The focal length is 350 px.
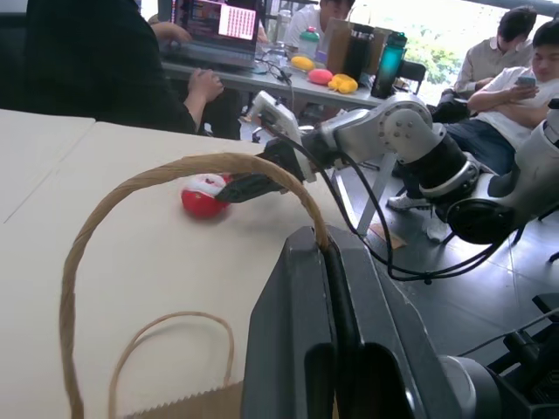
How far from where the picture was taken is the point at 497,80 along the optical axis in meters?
1.396

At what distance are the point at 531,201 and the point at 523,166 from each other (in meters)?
0.038

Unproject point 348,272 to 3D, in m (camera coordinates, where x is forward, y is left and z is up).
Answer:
(0.070, -0.014, -0.012)

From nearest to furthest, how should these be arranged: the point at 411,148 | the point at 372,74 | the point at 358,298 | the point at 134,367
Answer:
the point at 358,298, the point at 134,367, the point at 411,148, the point at 372,74

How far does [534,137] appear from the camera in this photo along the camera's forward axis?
35.1 cm

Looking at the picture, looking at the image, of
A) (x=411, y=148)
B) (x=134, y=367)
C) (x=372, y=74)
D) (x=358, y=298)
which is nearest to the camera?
(x=358, y=298)

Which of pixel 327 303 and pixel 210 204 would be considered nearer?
pixel 327 303

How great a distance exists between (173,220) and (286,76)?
30.50 inches

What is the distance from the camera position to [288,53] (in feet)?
4.317

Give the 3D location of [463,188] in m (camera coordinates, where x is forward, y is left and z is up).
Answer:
(0.395, -0.212, 0.026)

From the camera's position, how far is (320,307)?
0.062 m

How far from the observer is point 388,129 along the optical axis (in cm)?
39.0

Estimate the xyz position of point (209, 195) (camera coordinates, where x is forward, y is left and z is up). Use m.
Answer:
(0.433, 0.088, 0.020)

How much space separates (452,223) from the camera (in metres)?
0.406

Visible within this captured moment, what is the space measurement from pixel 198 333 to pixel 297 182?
252mm

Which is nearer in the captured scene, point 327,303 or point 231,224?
point 327,303

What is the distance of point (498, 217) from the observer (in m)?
0.376

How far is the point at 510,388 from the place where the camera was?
0.391 meters

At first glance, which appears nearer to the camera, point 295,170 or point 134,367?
point 134,367

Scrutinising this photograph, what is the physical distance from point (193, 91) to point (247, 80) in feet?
0.546

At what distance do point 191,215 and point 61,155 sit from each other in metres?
0.252

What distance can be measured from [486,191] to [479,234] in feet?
0.164

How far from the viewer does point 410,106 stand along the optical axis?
0.376m
